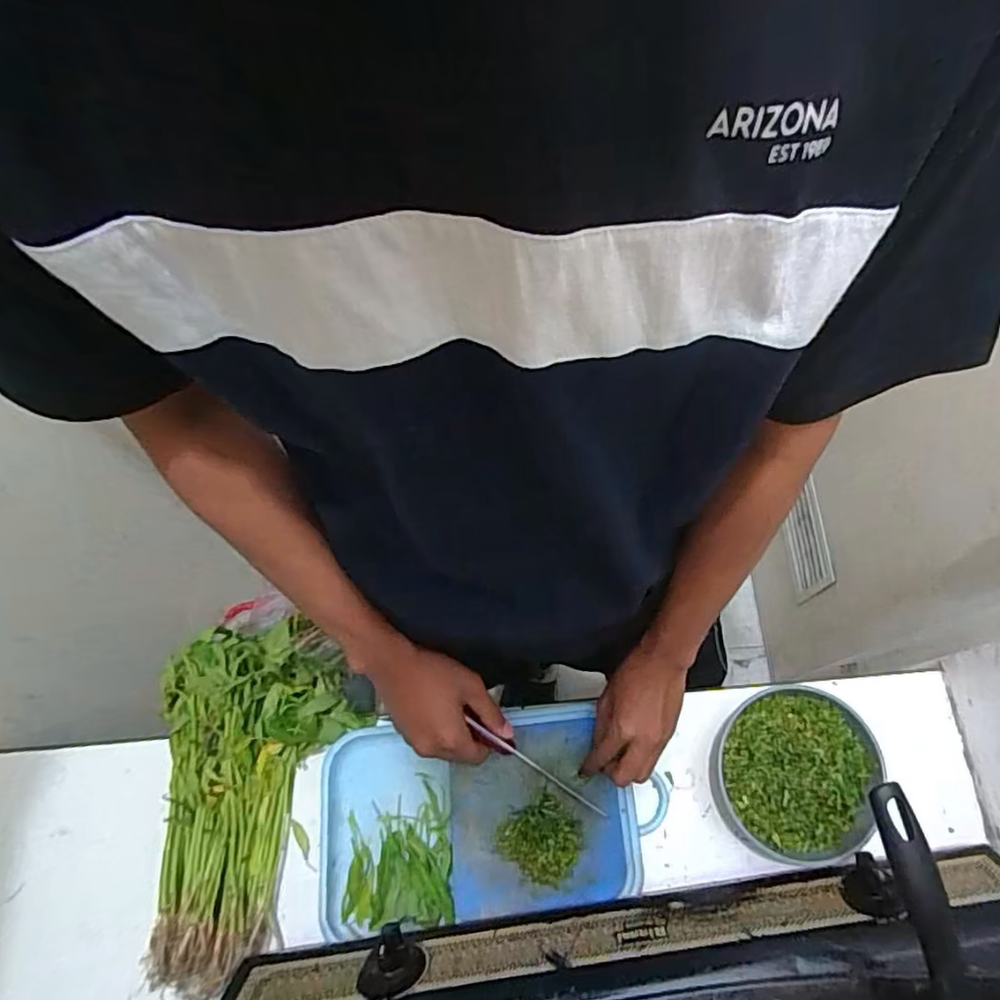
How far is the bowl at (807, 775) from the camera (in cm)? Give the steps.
Edge pixels: (797, 687), (797, 864)
Physical size ≈ 17.8 cm
Apparent size = 864 − 687 = 177 px
Focal length ≈ 610 px
Depth = focal length × physical size ÷ apparent size = 610 × 17.8 ÷ 177 = 61.3 cm
